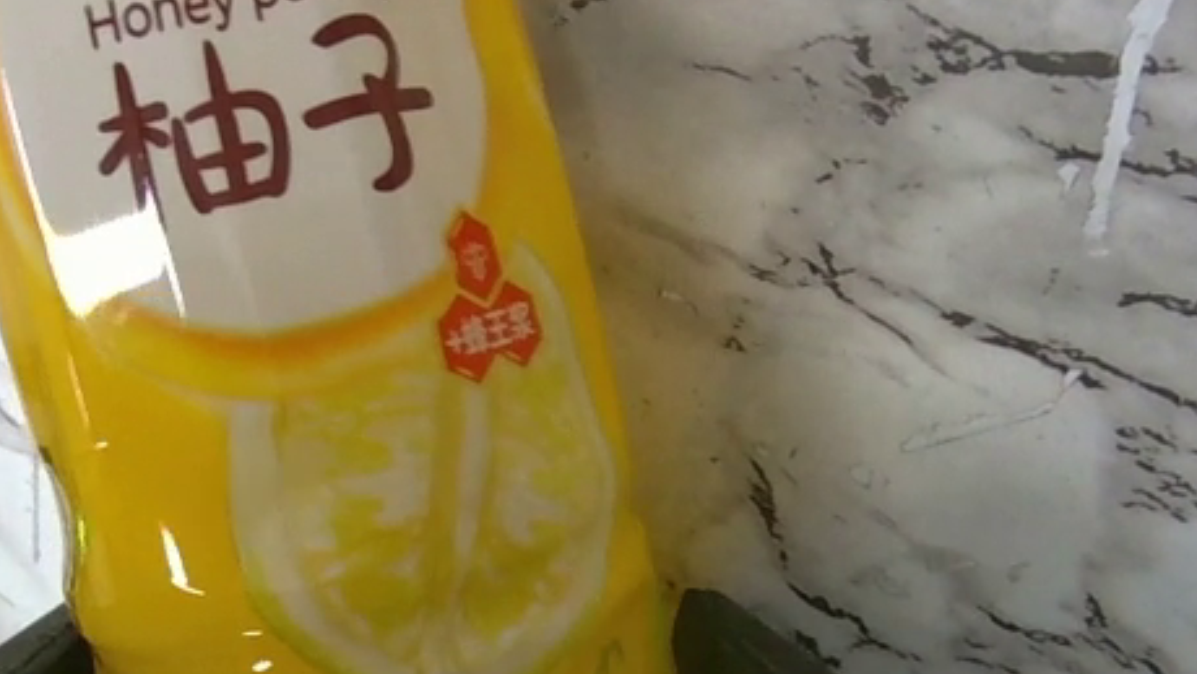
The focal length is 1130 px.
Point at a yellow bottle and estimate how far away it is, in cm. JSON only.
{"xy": [269, 201], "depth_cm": 9.5}
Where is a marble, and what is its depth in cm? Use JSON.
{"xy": [1060, 123], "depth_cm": 10.8}
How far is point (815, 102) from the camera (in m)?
0.120
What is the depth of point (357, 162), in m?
0.096
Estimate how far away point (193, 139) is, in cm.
9.4
